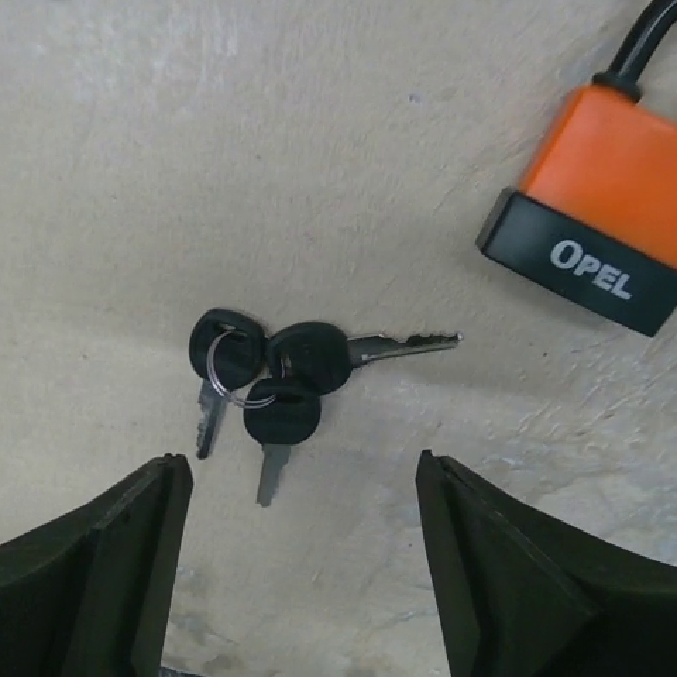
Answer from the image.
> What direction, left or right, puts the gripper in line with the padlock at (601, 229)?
Right
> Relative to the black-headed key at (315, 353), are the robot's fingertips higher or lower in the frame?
Lower
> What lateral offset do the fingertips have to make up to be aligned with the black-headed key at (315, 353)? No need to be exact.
Right by 3 millimetres
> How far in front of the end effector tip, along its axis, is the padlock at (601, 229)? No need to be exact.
Approx. 27 millimetres
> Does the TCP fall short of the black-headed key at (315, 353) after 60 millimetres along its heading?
No
